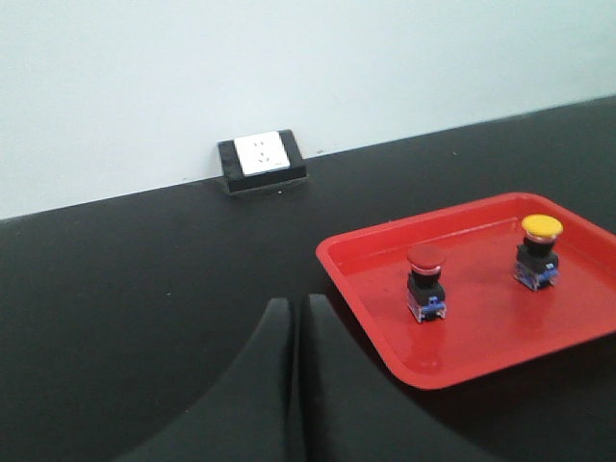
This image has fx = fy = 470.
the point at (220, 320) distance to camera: 54 centimetres.
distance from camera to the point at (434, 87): 97 centimetres.
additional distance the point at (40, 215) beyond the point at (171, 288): 24 centimetres.
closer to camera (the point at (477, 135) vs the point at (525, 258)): The point at (525, 258).
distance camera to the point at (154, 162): 88 centimetres.
